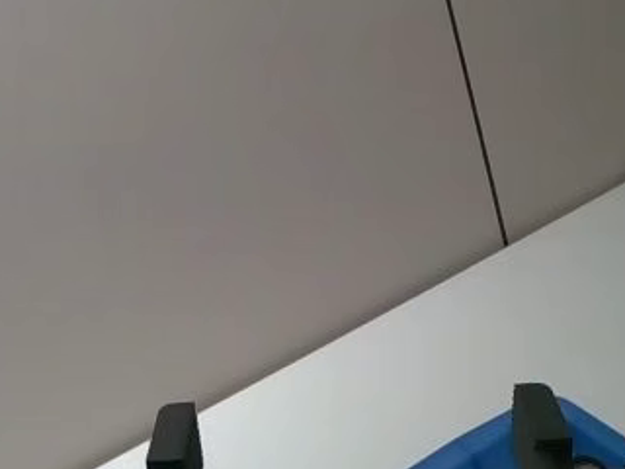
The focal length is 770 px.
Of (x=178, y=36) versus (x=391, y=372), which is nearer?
(x=178, y=36)

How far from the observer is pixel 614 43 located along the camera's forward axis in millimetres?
646

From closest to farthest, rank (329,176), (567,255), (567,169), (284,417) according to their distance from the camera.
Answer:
(284,417)
(329,176)
(567,255)
(567,169)

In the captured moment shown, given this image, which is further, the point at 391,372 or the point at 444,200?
the point at 444,200

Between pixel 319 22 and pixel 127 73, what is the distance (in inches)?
5.47

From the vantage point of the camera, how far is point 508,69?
1.992 ft

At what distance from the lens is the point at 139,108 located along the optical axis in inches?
19.31

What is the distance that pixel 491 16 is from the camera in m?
0.588

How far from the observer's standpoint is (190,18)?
0.490 meters

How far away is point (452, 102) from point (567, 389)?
235mm

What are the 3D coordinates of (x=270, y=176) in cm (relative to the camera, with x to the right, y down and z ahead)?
(-2.9, -4.1, 54.1)

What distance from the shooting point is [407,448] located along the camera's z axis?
463 mm

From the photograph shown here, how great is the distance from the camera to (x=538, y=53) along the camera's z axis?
24.22 inches

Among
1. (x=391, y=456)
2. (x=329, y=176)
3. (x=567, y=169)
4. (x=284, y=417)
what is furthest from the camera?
(x=567, y=169)

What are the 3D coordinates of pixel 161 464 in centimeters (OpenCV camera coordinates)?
(-3.2, 4.8, 16.7)

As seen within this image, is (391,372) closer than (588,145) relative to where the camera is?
Yes

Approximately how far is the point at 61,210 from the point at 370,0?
0.257 m

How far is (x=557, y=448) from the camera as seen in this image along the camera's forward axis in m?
0.165

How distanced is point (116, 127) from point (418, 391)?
0.843 ft

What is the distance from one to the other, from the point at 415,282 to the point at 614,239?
0.159 m

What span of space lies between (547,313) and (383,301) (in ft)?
0.416

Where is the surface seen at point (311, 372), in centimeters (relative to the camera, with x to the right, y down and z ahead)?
(-0.1, 9.7, 56.0)

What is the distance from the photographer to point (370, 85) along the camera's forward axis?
557 mm
